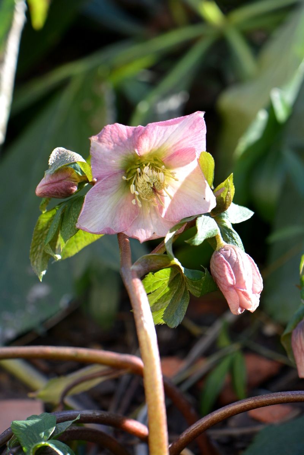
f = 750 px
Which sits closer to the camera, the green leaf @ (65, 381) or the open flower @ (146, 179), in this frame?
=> the open flower
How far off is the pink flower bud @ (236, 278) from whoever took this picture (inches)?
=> 11.6 in
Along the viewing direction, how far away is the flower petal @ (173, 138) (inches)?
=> 12.4 in
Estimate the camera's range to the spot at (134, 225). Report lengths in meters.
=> 0.318 m
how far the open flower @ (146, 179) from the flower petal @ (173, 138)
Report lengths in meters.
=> 0.022 m
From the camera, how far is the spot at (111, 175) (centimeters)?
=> 31.9 cm
